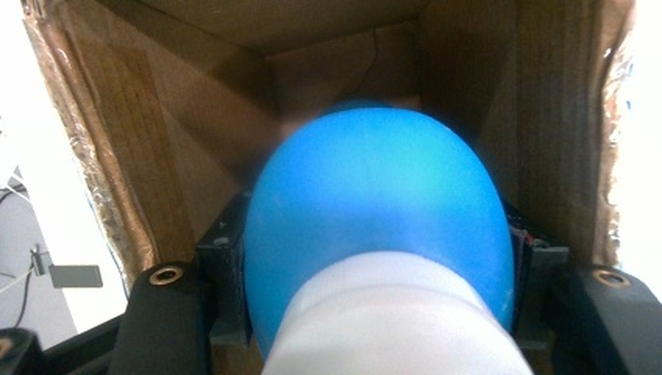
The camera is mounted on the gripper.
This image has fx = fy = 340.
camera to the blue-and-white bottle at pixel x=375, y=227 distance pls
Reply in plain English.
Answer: The camera sees the blue-and-white bottle at pixel x=375, y=227 at a depth of 68 mm.
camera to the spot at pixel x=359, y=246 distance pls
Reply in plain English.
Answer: The camera sees the spot at pixel x=359, y=246 at a depth of 67 mm.
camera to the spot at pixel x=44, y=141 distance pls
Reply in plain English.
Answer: The camera sees the spot at pixel x=44, y=141 at a depth of 261 mm.
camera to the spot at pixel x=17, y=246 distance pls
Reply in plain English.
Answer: The camera sees the spot at pixel x=17, y=246 at a depth of 1076 mm.
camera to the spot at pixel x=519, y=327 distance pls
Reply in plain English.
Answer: The camera sees the spot at pixel x=519, y=327 at a depth of 77 mm.
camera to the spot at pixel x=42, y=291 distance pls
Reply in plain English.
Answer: The camera sees the spot at pixel x=42, y=291 at a depth of 1116 mm.
